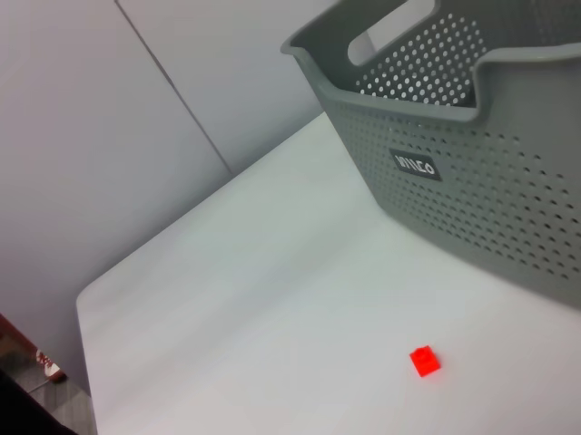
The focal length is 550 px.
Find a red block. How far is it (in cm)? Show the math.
Position in the image: (423, 361)
Edges: (413, 366), (435, 355)
Apparent span = √((435 - 413)² + (366 - 355)²) = 25 px
Physical span ≈ 1.7 cm
Distance = focal length · physical span / apparent span = 550 · 1.7 / 25 = 37.4 cm
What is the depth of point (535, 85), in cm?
25.7
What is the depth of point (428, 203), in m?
0.434
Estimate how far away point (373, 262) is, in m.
0.521
